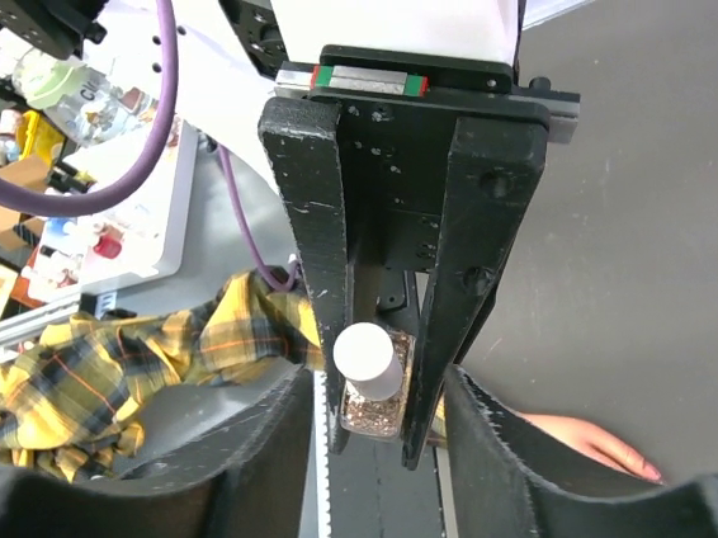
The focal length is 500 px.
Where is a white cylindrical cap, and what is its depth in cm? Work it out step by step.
Position in the image: (368, 362)
Opposite edges: (344, 374), (393, 350)
Size in the image = √((393 − 344)² + (374 − 350)²) = 55 px
Physical size ≈ 1.4 cm
Depth = focal length × physical size / size in the image = 500 × 1.4 / 55 = 12.7 cm
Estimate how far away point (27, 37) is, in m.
0.351
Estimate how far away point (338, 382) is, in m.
0.169
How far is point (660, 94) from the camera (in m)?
0.509
